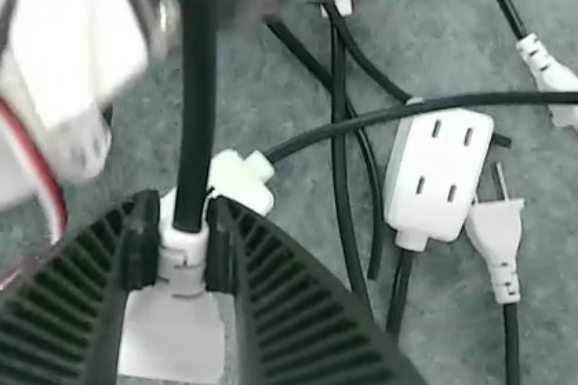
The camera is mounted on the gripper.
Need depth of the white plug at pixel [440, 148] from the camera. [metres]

about 0.230 m

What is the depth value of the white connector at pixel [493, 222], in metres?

about 0.240 m

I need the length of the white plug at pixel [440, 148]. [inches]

about 2.2 in

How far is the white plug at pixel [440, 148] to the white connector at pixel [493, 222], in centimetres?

about 3.9 cm

